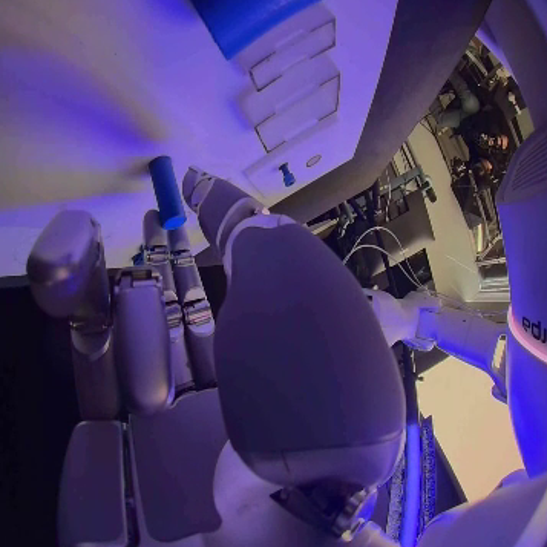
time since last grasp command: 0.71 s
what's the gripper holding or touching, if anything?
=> a blue cylinder, at its fingertips
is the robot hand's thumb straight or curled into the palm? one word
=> straight
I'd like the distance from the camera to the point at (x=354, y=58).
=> 12.7 cm
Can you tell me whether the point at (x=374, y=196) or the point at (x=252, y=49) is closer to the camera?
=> the point at (x=252, y=49)
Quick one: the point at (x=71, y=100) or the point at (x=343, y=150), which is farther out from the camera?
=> the point at (x=343, y=150)
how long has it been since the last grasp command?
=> 0.71 s
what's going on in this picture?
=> a robot hand with jointed fingers is reaching toward a blue cylinder at a pale work surface under purple-blue light, with cables and equipment in the background.
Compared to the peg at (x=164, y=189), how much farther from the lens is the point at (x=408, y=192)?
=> 124.6 cm
